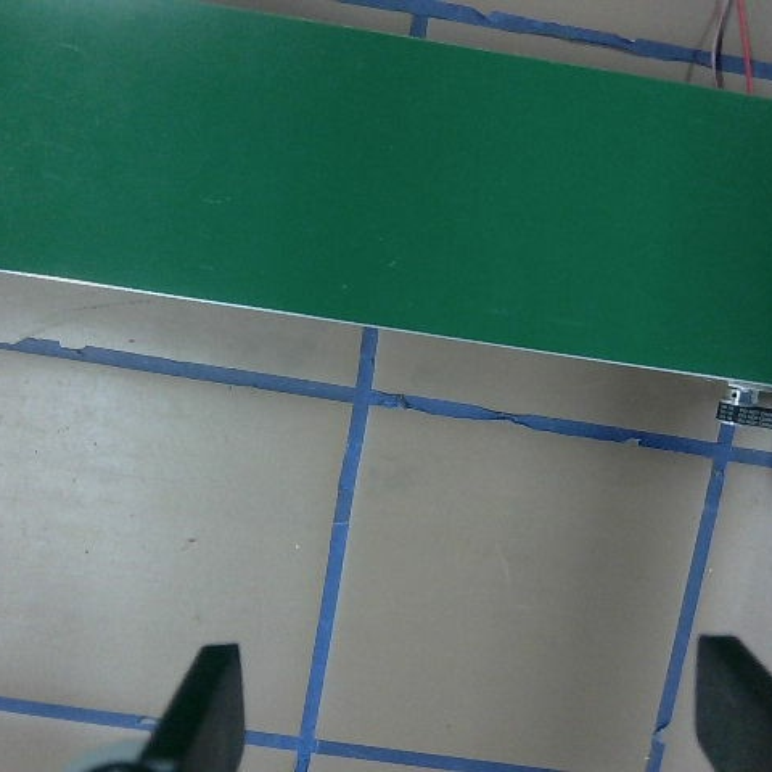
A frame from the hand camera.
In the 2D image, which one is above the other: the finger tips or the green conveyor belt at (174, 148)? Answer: the green conveyor belt at (174, 148)
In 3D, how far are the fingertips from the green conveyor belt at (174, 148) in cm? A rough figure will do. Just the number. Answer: 32
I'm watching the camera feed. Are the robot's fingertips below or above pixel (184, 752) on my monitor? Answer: above
